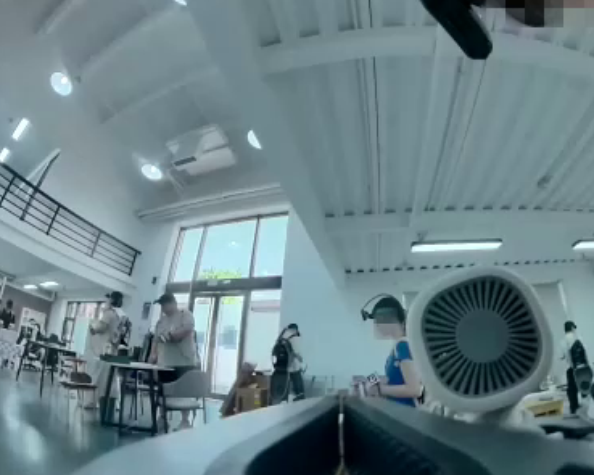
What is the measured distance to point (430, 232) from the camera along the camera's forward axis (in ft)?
8.986

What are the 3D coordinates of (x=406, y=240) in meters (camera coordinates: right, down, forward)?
(1.426, 0.015, 2.980)

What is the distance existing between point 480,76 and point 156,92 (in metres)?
5.057

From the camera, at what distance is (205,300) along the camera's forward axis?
16.612 feet

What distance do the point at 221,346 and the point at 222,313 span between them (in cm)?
68.9

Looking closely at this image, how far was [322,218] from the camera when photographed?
2.513m

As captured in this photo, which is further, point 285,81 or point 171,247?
point 171,247

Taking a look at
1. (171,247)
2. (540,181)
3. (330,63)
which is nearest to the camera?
(330,63)

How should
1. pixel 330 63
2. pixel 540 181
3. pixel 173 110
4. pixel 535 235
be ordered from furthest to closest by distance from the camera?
pixel 173 110 → pixel 535 235 → pixel 540 181 → pixel 330 63

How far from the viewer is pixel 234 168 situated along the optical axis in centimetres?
552.3

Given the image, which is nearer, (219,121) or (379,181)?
(379,181)

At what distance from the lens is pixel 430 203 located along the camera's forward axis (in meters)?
2.225

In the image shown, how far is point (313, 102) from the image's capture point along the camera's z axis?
1.522 metres

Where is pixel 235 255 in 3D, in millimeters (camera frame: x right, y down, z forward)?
(-1337, 369, 5323)

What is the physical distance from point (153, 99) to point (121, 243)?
328.2 centimetres

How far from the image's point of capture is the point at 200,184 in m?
5.664

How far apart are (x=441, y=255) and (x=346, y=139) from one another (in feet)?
8.416

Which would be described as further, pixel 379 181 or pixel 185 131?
pixel 185 131

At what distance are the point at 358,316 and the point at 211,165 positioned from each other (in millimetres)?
4299

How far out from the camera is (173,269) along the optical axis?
5.668 metres

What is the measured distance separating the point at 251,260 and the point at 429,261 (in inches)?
136.21

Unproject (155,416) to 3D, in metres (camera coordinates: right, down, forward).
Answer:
(-1.475, 1.668, 1.885)

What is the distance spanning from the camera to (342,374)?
3341 mm
